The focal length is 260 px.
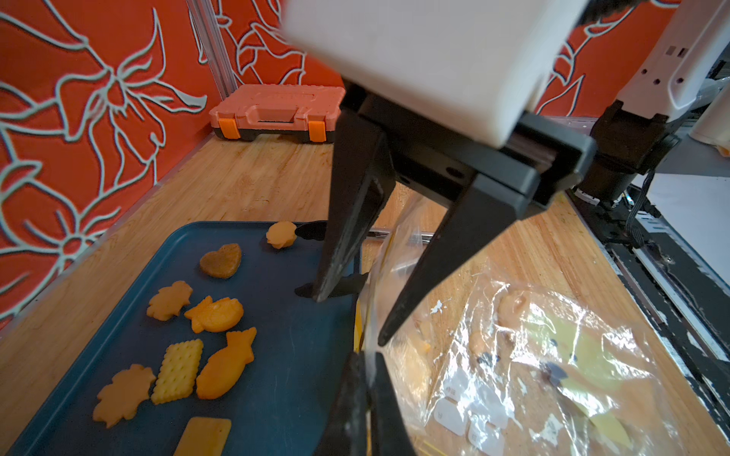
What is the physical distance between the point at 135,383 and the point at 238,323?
9.0cm

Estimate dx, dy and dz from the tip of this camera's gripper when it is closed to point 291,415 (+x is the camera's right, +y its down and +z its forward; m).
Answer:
(-0.069, 0.109, 0.127)

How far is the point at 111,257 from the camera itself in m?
0.348

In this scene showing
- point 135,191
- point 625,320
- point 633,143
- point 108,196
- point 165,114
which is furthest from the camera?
point 165,114

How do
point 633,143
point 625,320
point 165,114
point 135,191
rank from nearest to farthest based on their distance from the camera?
point 625,320 < point 633,143 < point 135,191 < point 165,114

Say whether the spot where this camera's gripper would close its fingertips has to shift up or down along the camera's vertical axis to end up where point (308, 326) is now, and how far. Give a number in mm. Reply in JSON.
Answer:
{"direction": "down", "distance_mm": 57}

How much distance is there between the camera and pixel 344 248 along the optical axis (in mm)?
125

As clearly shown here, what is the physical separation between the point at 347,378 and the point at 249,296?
26.2 centimetres

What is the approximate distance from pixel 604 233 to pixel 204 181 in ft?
2.158

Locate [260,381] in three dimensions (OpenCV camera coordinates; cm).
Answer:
(-10.2, 14.2, 24.0)

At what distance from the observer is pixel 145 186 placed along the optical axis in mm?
470

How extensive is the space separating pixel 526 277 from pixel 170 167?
2.172ft

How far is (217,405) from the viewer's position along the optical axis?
0.227m

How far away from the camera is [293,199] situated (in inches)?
17.04

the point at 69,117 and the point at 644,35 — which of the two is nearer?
the point at 69,117

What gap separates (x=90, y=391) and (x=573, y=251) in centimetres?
56.8

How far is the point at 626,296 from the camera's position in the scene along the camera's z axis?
1.016ft

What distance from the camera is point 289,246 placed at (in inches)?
13.94

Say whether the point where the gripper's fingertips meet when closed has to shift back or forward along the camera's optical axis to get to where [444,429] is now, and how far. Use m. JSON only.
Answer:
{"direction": "forward", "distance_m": 0.125}

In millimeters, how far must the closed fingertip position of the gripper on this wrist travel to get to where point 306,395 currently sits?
178

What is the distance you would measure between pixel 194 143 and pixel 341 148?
62.8 centimetres

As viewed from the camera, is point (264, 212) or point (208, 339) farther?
point (264, 212)

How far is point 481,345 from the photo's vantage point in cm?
26.9

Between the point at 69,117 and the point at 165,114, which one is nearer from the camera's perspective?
the point at 69,117

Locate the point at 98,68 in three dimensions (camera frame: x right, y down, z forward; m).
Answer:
(-0.411, -0.215, 0.386)

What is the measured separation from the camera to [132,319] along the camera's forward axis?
0.934ft

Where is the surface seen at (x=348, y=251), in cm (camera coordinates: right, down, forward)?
(-1.1, 1.5, 12.9)
